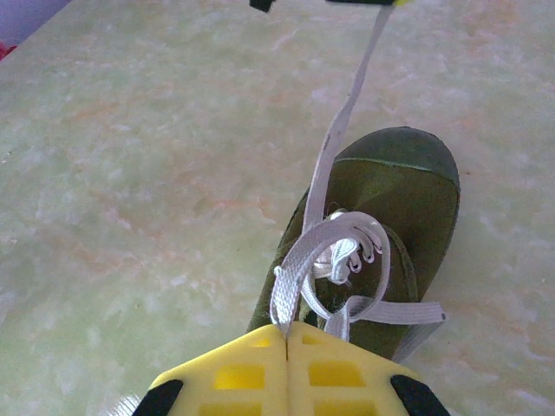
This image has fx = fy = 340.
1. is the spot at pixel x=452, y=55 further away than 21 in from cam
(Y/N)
N
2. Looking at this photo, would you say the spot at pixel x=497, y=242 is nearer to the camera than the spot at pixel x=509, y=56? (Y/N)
Y
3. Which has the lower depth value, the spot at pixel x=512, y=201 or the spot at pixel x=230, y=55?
the spot at pixel x=512, y=201
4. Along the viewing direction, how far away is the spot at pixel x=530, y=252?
approx. 8.8 in
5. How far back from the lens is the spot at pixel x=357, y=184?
approx. 9.2 in
